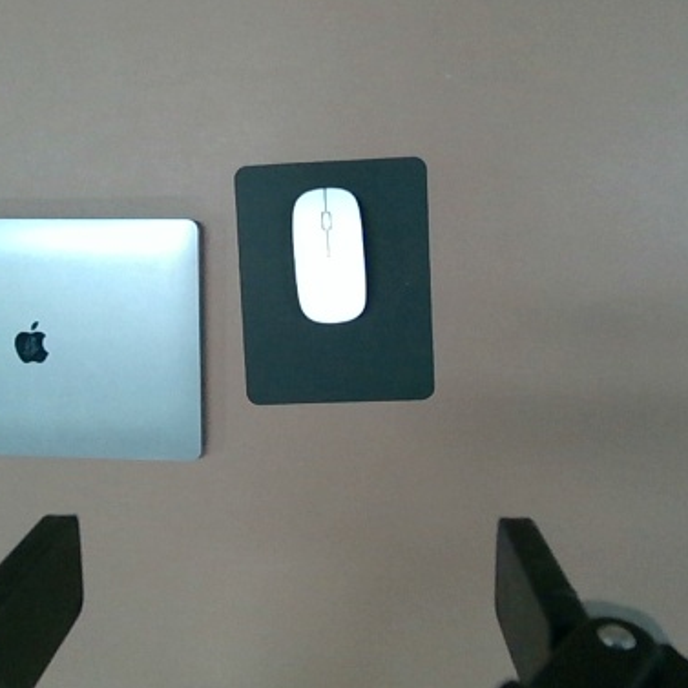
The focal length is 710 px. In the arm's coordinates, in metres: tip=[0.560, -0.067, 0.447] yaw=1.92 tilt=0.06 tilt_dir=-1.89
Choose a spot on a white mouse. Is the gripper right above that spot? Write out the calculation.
White mouse: at (323, 223)
Spot straight below the gripper: (347, 333)
Gap right in the image ≈ -0.018 m
Gap up in the image ≈ 0.094 m
Image right, in the arm's axes = (cos(yaw), sin(yaw)) = (cos(1.92), sin(1.92)) = (-0.342, 0.940)
Image up, in the arm's axes = (-sin(yaw), cos(yaw)) = (-0.940, -0.342)
Move = gap right · image right + gap up · image up = -0.018 · (-0.342, 0.940) + 0.094 · (-0.940, -0.342) = (-0.082, -0.049) m
Goal = tip + move = (0.560, -0.067) + (-0.082, -0.049) = (0.478, -0.116) m
Length of the move = √((-0.082)² + (-0.049)²) = 0.096 m
Lined up (within 0.02 m)? 0.096 ≥ 0.02, so no
